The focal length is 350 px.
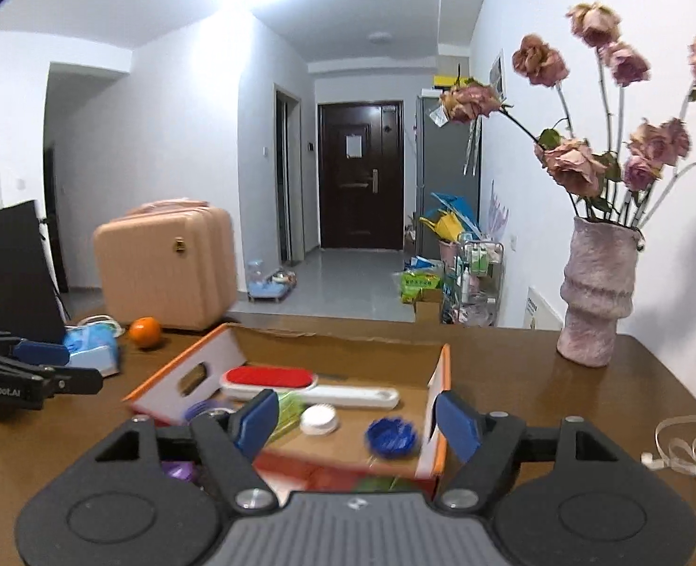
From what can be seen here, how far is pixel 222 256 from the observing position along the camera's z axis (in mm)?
648

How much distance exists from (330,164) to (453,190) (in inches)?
89.08

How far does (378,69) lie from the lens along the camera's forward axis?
13.282 ft

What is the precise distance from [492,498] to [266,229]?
3445 millimetres

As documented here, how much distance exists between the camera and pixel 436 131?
271.7 cm

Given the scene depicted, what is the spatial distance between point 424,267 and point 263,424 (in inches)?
113.59

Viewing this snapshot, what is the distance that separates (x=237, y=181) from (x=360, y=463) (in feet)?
8.962

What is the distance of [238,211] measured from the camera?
276.9cm

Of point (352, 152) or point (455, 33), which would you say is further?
point (352, 152)

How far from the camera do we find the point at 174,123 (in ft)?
8.569

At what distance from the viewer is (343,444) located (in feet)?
1.148

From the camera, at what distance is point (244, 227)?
2880 mm

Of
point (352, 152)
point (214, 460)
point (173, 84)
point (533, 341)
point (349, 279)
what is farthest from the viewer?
point (352, 152)

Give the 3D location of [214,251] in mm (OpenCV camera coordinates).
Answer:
(-248, -63, 620)

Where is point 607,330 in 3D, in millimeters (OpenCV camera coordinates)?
(418, 68, 447)

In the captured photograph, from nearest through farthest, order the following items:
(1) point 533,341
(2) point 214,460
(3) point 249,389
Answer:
(2) point 214,460 → (3) point 249,389 → (1) point 533,341

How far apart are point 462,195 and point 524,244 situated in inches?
56.05

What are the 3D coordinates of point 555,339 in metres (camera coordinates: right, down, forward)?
(0.393, 0.101, 0.575)

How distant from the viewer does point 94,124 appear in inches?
107.65

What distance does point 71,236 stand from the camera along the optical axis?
124.40 inches

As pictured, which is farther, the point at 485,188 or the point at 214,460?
the point at 485,188

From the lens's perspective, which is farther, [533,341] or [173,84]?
[173,84]

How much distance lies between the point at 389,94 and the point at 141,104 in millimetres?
3052
